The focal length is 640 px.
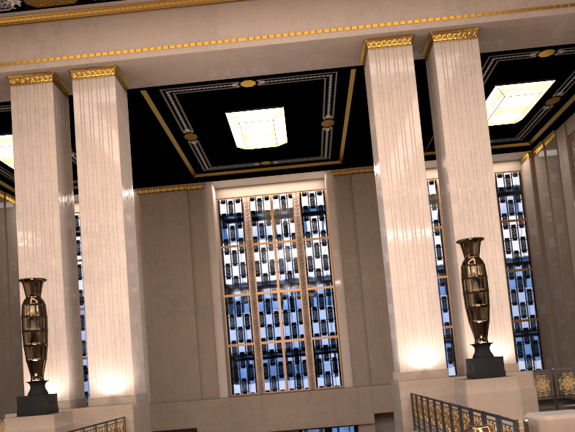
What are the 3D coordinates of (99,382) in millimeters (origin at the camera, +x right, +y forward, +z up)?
(-2899, 9632, -2543)

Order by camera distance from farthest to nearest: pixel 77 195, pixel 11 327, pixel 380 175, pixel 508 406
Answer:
pixel 77 195, pixel 11 327, pixel 380 175, pixel 508 406

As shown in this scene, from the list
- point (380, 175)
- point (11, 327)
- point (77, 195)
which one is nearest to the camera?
point (380, 175)

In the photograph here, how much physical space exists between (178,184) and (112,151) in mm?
6752

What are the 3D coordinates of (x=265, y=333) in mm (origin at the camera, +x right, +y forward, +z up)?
(-577, 16971, -3125)

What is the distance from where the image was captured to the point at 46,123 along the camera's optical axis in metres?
10.6

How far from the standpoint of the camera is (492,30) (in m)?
10.8

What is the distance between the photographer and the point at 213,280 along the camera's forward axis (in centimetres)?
1677

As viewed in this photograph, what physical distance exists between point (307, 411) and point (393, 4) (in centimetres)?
948

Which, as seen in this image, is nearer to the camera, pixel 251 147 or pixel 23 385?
pixel 251 147

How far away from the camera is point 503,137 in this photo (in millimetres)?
16380

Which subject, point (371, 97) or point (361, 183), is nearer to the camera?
point (371, 97)

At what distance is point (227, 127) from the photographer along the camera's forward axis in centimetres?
1417

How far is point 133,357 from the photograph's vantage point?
9.77 metres

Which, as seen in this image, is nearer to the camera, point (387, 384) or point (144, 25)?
point (144, 25)

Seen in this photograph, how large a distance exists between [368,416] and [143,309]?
6427mm

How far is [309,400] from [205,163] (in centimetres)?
643

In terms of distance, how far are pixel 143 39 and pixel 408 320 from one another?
607 cm

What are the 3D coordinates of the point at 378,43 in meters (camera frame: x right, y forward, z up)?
(1.44, 10.71, 2.69)

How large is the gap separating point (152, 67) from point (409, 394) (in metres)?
6.62

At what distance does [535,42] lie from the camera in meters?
11.3

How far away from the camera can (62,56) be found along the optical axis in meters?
10.7

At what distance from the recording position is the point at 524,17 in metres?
10.5
